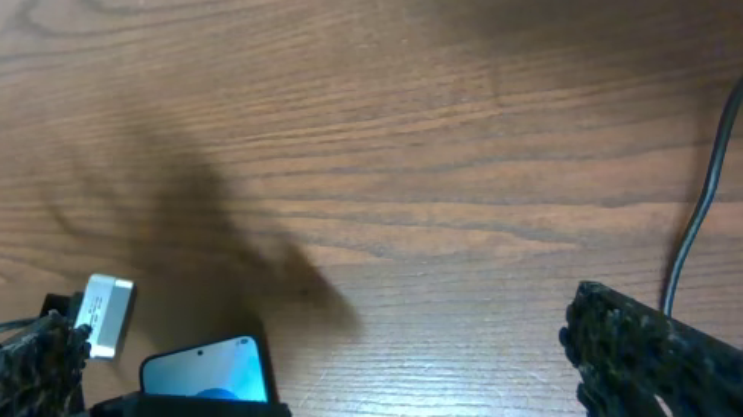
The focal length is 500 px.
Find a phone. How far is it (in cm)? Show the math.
Location: (213, 372)
Opposite edges: (140, 369), (264, 369)
Span in pixels = 264 − 140 = 124 px
True span ≈ 7.7 cm
Depth = focal length × true span / span in pixels = 500 × 7.7 / 124 = 31.0 cm
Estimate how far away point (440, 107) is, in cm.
30.4
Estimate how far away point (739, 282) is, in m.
0.234
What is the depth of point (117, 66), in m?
0.417
